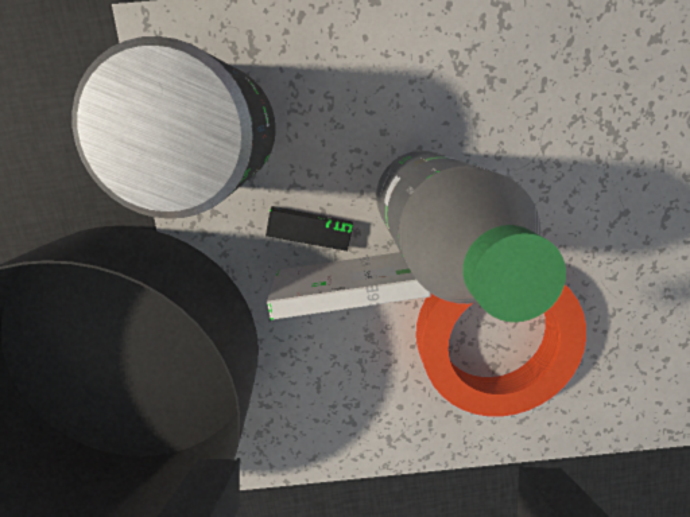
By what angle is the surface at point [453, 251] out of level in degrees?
65 deg
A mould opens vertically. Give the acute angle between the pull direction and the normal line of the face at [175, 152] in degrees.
0 deg
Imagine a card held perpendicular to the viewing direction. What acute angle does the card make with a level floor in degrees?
16 deg
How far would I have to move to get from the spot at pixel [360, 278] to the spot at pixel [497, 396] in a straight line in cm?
14 cm
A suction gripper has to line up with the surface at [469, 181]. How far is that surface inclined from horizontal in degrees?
65 deg
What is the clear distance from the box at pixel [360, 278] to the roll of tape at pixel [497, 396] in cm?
2 cm
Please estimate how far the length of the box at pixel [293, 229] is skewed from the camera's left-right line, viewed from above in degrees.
12 deg
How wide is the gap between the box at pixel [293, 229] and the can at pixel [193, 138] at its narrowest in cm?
2 cm
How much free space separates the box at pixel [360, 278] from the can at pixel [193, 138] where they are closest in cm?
6 cm
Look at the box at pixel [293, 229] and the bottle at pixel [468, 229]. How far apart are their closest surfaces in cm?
2 cm
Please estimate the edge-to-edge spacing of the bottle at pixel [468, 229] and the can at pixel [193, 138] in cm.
7 cm
